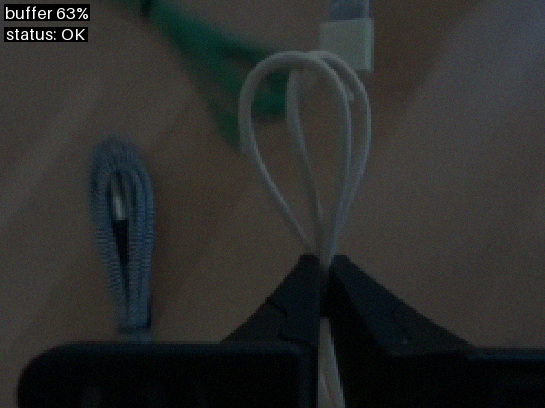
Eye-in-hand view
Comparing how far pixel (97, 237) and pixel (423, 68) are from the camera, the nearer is pixel (97, 237).
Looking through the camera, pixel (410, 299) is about 19.9 centimetres away.
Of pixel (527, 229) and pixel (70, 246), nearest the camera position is pixel (70, 246).
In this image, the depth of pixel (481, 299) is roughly 20.5 centimetres.
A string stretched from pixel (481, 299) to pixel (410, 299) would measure 4.4 centimetres.
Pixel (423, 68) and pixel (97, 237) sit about 19.5 centimetres from each other.
